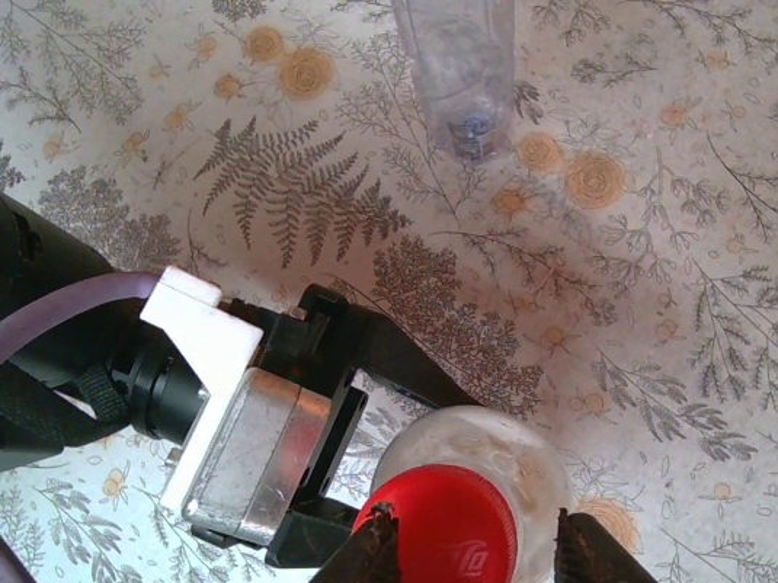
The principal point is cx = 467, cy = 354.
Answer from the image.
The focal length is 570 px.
Locate the bottle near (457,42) relative to the gripper fingertips. Express the answer as x, y, z in cm on the camera axes x right, y down, z forward.
(-0.7, -17.6, 16.3)
